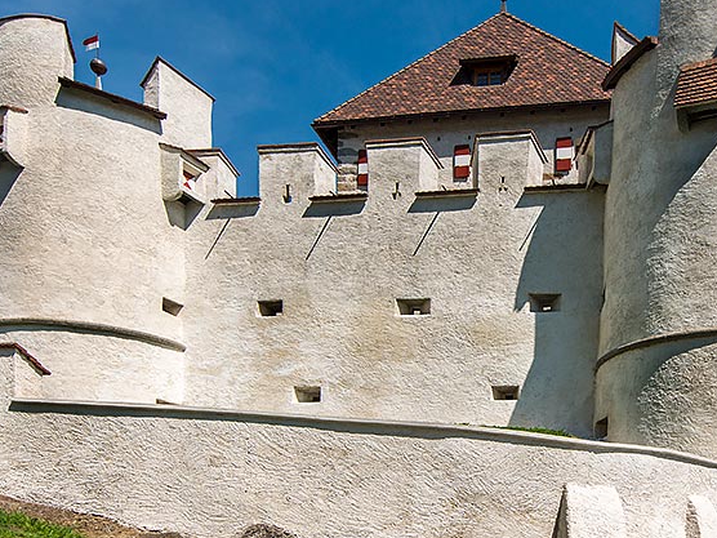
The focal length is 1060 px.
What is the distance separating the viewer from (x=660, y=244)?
60.0ft

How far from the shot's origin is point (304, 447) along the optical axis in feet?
50.3

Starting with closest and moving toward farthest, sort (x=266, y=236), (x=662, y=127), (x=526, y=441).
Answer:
(x=526, y=441) < (x=662, y=127) < (x=266, y=236)

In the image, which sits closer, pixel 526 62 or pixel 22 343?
pixel 22 343

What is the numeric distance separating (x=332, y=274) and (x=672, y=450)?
9461mm

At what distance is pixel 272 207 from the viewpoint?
23.3m

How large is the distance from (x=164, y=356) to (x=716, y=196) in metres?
11.7

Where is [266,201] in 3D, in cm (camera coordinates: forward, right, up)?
(2339, -194, 144)

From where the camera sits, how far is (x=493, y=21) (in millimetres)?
29633

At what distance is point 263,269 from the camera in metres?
23.1

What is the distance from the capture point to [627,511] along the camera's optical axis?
1429cm

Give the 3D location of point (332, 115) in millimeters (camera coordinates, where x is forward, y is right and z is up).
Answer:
(27278, -623, 3879)

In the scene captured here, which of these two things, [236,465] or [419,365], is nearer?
[236,465]

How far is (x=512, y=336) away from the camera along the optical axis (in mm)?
20966

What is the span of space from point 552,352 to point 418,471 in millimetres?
6677

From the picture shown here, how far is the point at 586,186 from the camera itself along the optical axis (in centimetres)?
2113

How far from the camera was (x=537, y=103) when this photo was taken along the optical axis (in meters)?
25.4

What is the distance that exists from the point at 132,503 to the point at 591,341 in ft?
30.1

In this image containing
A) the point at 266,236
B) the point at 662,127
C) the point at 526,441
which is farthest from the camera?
the point at 266,236

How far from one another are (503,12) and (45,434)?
61.7 feet

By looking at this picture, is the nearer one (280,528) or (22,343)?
(280,528)

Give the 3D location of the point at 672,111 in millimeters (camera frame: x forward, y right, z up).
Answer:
(18759, 5689, 2872)

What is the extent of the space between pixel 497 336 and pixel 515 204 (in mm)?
2762
